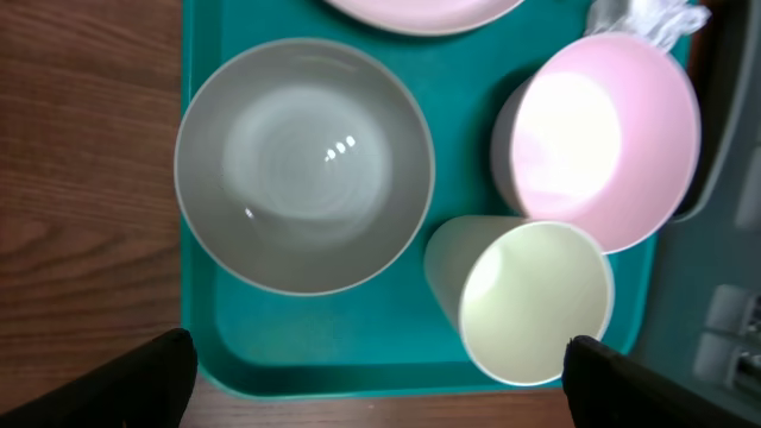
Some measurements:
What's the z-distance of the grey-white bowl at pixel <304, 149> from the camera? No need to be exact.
approximately 0.22 metres

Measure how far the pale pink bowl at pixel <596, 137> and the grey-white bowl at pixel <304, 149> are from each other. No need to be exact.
approximately 0.19 metres

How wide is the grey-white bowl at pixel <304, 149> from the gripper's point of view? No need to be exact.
approximately 0.12 metres

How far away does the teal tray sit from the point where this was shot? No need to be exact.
approximately 0.25 metres

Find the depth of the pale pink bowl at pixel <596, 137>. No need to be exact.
approximately 0.26 metres

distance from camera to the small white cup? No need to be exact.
approximately 0.23 metres

